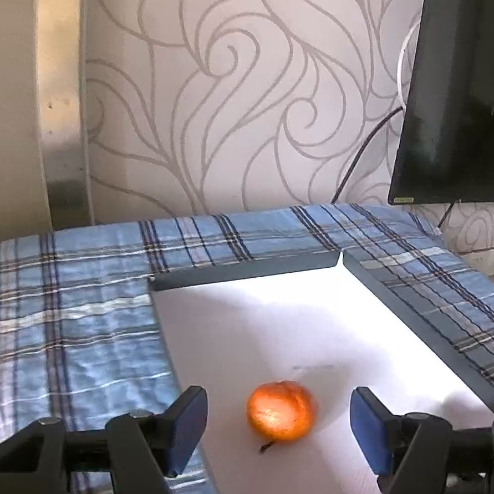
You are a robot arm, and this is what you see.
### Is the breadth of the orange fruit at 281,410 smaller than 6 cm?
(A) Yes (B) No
A

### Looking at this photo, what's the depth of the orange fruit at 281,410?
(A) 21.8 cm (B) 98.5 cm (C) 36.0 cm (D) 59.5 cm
A

